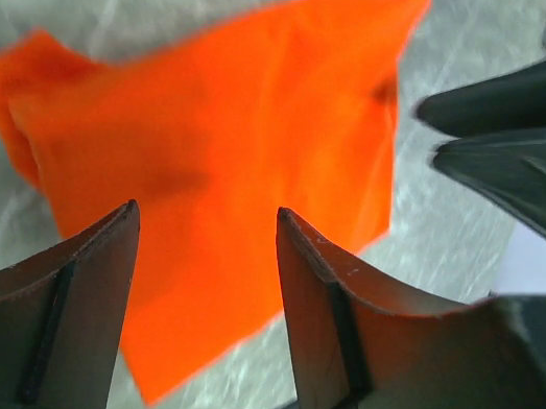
the cloth at 262,114 lateral offset from the fingertips - Right 1.0 inches.
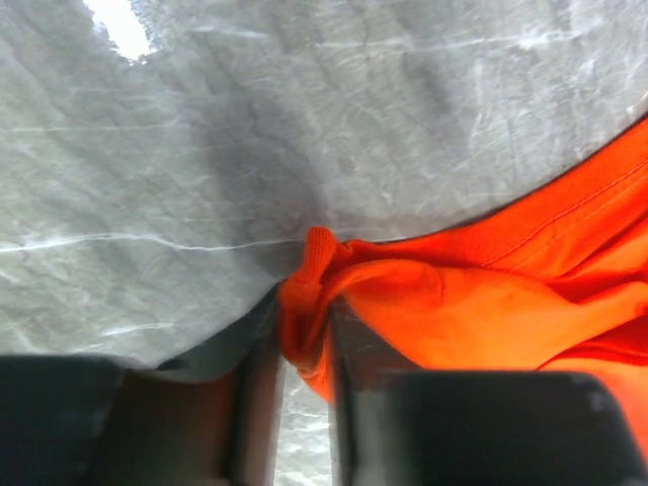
the orange cloth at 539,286 lateral offset from the fingertips - Right 3.9 inches.
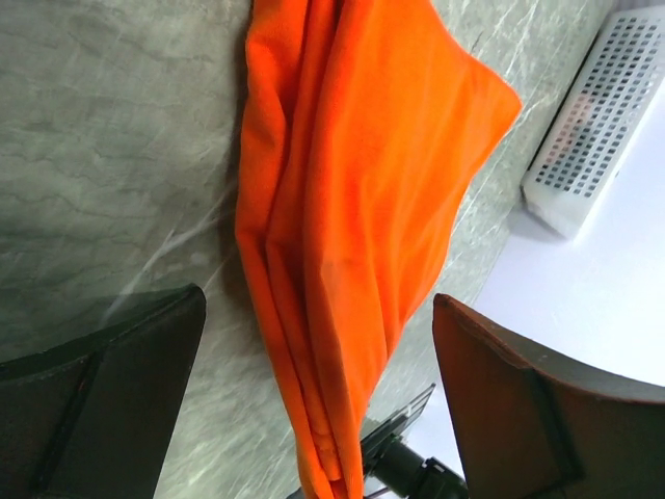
the cloth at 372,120 lateral offset from the fingertips - Right 0.8 inches.
